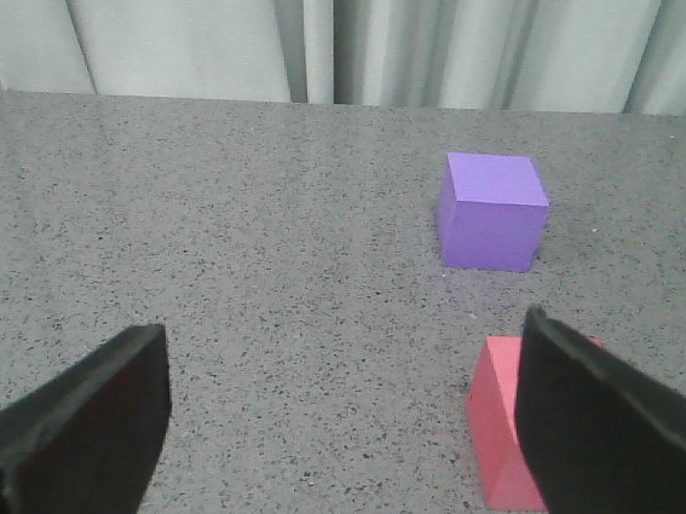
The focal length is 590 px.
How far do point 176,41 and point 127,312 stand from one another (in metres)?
0.308

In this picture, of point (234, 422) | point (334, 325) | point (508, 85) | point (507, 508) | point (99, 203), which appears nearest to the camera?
point (507, 508)

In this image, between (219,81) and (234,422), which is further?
(219,81)

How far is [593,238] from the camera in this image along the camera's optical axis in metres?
0.459

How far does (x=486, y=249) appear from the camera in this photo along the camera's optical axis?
414 millimetres

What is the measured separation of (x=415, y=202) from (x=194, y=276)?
18.8 cm

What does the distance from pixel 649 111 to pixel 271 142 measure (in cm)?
40.2

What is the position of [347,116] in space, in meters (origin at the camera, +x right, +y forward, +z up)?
(0.005, 0.585, 0.140)

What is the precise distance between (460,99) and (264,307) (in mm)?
347

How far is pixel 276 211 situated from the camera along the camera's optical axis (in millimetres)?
466

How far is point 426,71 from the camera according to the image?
2.047ft

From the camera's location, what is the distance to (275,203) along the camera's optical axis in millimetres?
472

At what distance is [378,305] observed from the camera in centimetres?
39.5

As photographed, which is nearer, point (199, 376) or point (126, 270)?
point (199, 376)

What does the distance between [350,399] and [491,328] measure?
0.107 metres

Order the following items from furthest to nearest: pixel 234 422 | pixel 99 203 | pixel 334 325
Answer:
pixel 99 203 > pixel 334 325 > pixel 234 422

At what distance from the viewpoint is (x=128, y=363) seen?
0.293 ft

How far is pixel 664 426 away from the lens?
0.240 feet

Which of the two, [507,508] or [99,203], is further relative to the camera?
[99,203]

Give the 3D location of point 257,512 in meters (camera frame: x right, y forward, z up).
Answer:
(-0.041, 0.290, -0.120)

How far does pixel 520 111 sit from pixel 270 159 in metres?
0.274

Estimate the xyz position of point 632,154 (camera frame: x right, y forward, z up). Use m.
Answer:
(0.272, 0.558, 0.097)

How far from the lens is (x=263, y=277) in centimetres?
40.9
